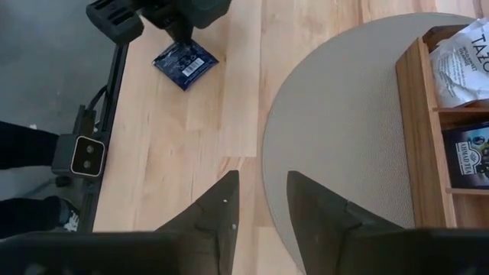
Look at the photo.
Operator: Would it be a mistake to describe the white packet located at (461, 56) as being to the right of the dark blue packet located at (184, 62) in this photo?
Robot: no
Operator: If image x increased to the left instead, would the x of the dark blue packet located at (184, 62) minus the x of the white packet located at (461, 56) be negative or positive?
Robot: positive
